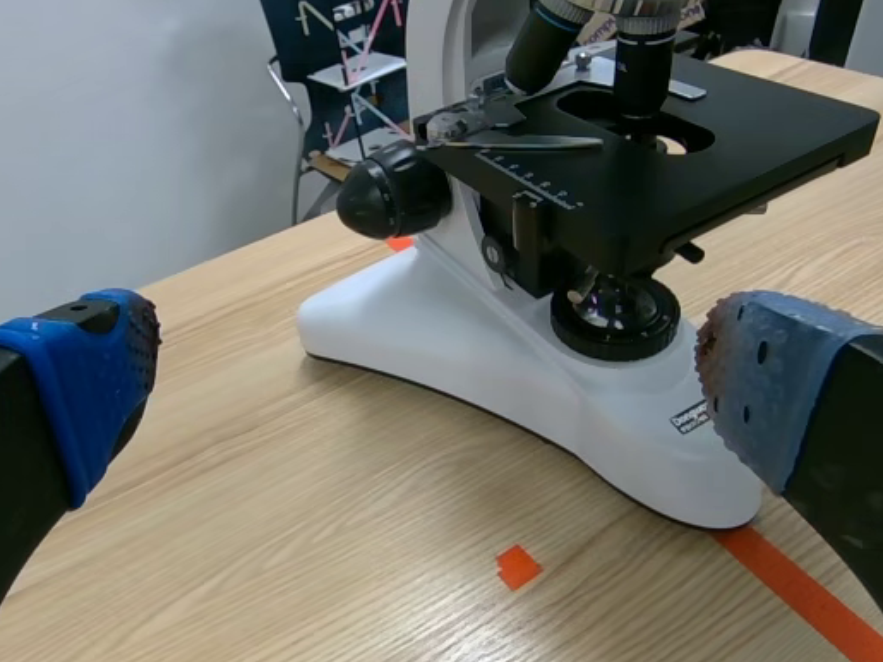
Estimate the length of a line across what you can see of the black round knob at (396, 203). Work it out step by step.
Real size ≈ 5.0 cm
Edges: (367, 158), (416, 232)
Apparent size = √((416 − 367)² + (232 − 158)²) = 89 px
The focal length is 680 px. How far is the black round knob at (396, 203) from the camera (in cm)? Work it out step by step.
Distance from the camera = focal length × real size / apparent size = 680 × 5.0 / 89 = 38.2 cm
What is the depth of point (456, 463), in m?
0.392
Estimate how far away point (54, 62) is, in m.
1.199
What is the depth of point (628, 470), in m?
0.332
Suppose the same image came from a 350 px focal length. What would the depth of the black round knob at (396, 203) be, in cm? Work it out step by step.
Distance from the camera = focal length × real size / apparent size = 350 × 5.0 / 89 = 19.7 cm
